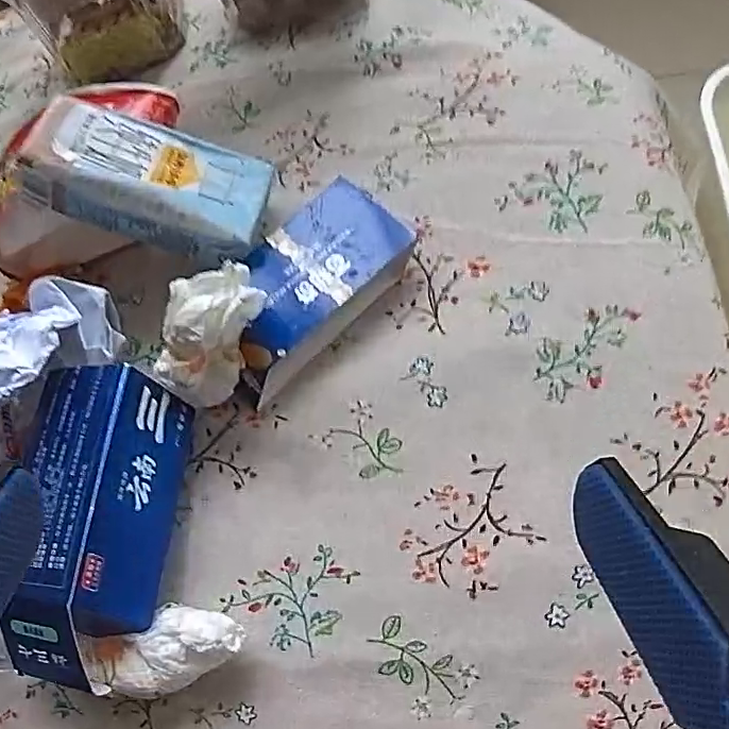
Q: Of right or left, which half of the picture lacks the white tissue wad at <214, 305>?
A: Right
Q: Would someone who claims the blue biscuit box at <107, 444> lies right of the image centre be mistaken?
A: Yes
